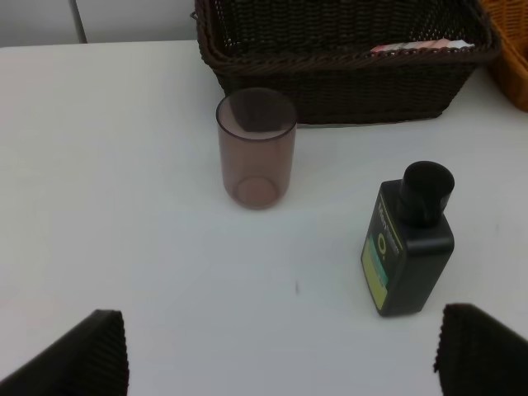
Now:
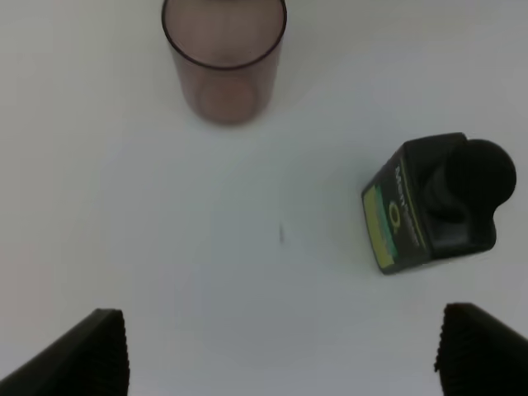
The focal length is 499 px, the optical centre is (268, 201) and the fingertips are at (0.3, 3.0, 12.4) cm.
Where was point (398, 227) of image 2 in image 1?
[385, 252]
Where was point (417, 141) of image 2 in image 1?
[390, 182]
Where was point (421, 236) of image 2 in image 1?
[399, 241]
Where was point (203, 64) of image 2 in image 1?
[241, 138]
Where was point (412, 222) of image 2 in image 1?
[392, 236]
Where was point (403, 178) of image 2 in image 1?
[383, 208]
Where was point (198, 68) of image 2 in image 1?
[237, 142]
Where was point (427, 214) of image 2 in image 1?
[401, 224]
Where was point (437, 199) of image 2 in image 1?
[404, 202]
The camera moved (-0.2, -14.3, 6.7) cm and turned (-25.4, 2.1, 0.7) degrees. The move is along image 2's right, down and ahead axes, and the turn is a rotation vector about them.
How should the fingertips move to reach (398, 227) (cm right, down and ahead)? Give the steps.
Match in image 1: (385, 252)
Lens distortion: small
Corrected for the turn = (385, 252) rotated by (25.4, -2.1, -0.7) degrees = (371, 23)
Parallax in y = 23 - 227 = -204 px
Pixels from centre = 23 - 201 = -178 px
Depth = (focal length * move down - pixels from centre * move ahead) / parallax = (499 * (-14.3) - (-178) * 6.7) / (-204) = (-7135.7 - (-1192.6)) / (-204) = -5943.1 / (-204) = 29.1 cm
Right of the camera = (x - centre x) * depth / focal length = (398 - 268) * 29.1 / 499 = 7.6 cm
Down from the camera = (y - centre y) * depth / focal length = (227 - 201) * 29.1 / 499 = 1.5 cm
From the fingertips = (right, down, depth) - fingertips = (7.6, 1.5, 29.1) - (0.3, 3.0, 12.4) = (7.3, -1.5, 16.7) cm
Would closing now pinch that exact spot? no
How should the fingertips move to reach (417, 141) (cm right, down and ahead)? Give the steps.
Match in image 1: (390, 182)
Lens distortion: small
Corrected for the turn = (390, 182) rotated by (25.4, -2.1, -0.7) degrees = (383, -60)
Parallax in y = -60 - 141 = -201 px
Pixels from centre = -60 - 201 = -261 px
Depth = (focal length * move down - pixels from centre * move ahead) / parallax = (499 * (-14.3) - (-261) * 6.7) / (-201) = (-7135.7 - (-1748.7)) / (-201) = -5387 / (-201) = 26.8 cm
Right of the camera = (x - centre x) * depth / focal length = (417 - 268) * 26.8 / 499 = 8.0 cm
Down from the camera = (y - centre y) * depth / focal length = (141 - 201) * 26.8 / 499 = -3.2 cm
From the fingertips = (right, down, depth) - fingertips = (8.0, -3.2, 26.8) - (0.3, 3.0, 12.4) = (7.7, -6.2, 14.4) cm
Would closing now pinch that exact spot? no
